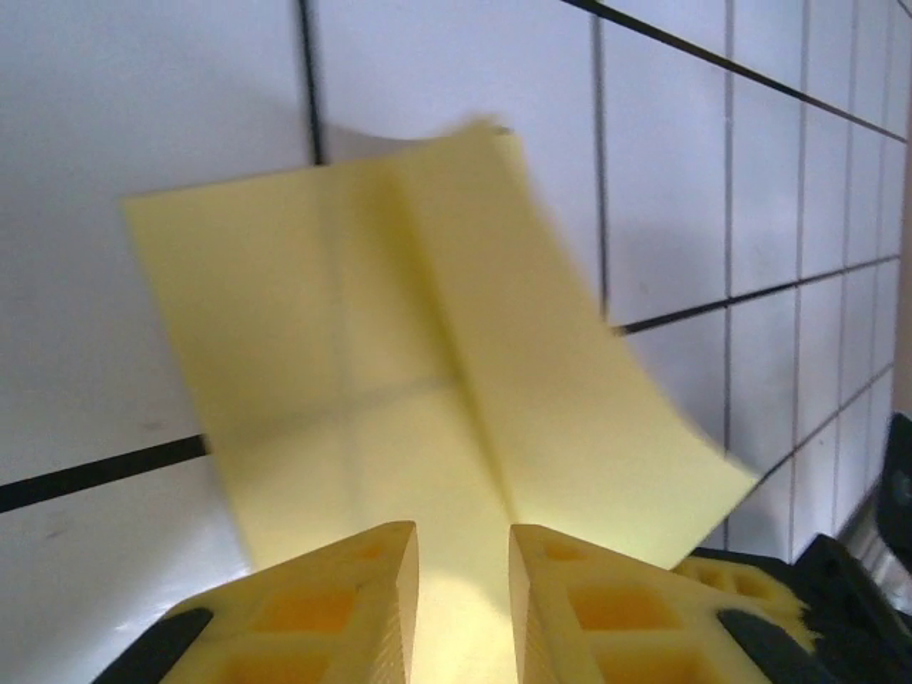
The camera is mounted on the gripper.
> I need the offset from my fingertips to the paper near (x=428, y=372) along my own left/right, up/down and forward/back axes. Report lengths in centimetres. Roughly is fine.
Left 1cm; up 1cm; forward 5cm.
